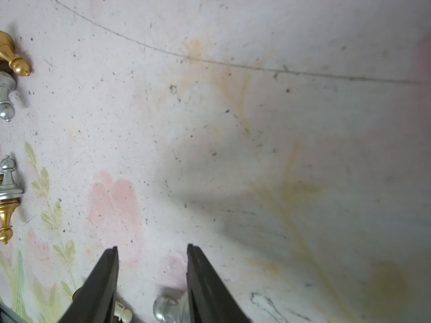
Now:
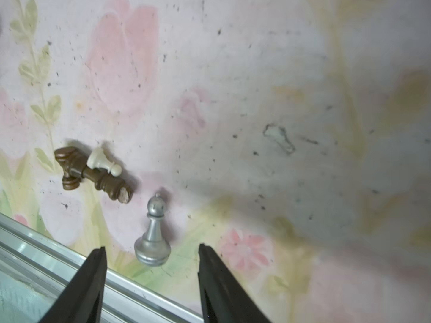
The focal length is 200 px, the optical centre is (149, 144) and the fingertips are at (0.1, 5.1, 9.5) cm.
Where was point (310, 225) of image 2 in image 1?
out of view
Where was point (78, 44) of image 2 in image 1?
[79, 203]
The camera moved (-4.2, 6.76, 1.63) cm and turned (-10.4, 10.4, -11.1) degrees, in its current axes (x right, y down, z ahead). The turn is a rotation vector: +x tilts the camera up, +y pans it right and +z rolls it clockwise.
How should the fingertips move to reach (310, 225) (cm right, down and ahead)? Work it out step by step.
Same point in image 1: out of view, so can't triangulate
Depth by eye ≈ 10.7 cm
Right of the camera ≈ 8.7 cm
Down from the camera ≈ 4.1 cm
From the fingertips = (right, down, depth) - fingertips = (8.7, 4.1, 10.7) - (0.1, 5.1, 9.5) = (8.6, -1.0, 1.2) cm
Is that point where the fingertips would close? no
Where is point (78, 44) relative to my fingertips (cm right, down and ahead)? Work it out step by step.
Same point in image 1: (79, 203)
Lens distortion: small, but non-square pixels can throw off triangulation
Depth by eye ≈ 14.2 cm
Right of the camera ≈ -5.1 cm
Down from the camera ≈ -6.7 cm
From the fingertips = (right, down, depth) - fingertips = (-5.1, -6.7, 14.2) - (0.1, 5.1, 9.5) = (-5.2, -11.8, 4.7) cm
Is that point where the fingertips would close? no
